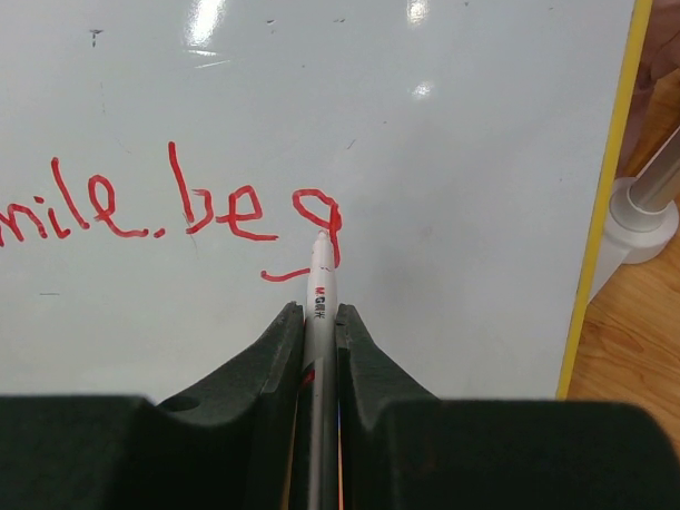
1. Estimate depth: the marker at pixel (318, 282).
15.9 centimeters
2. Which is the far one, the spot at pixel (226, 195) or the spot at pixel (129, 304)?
The spot at pixel (129, 304)
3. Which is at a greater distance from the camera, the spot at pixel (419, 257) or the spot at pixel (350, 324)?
The spot at pixel (419, 257)
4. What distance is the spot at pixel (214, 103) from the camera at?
19.9 centimeters
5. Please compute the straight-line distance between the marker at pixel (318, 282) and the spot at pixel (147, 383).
17.0 centimeters
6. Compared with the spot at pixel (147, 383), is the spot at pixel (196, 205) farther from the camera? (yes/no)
No
